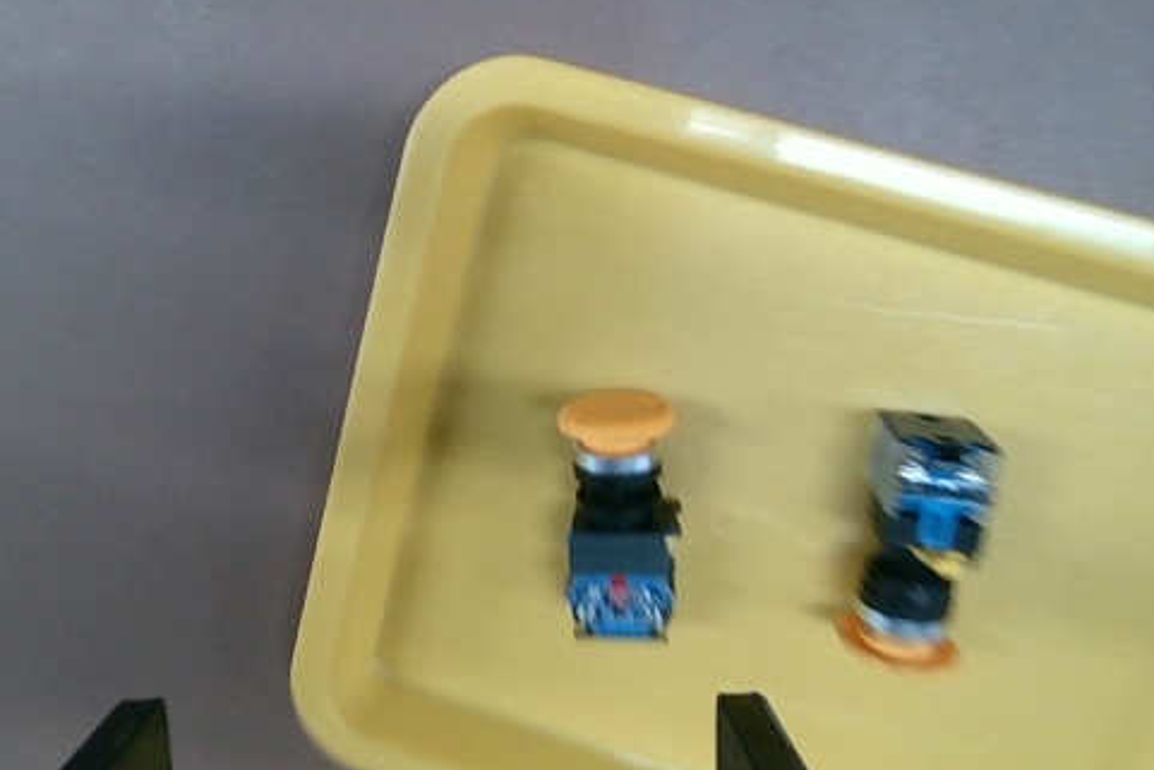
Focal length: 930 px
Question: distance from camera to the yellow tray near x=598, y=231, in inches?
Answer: Approximately 12 inches

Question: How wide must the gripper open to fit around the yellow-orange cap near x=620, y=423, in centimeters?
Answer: Approximately 4 centimeters

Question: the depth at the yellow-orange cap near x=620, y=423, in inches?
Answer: Approximately 12 inches

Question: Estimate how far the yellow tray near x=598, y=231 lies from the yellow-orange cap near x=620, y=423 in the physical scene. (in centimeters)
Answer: Approximately 7 centimeters

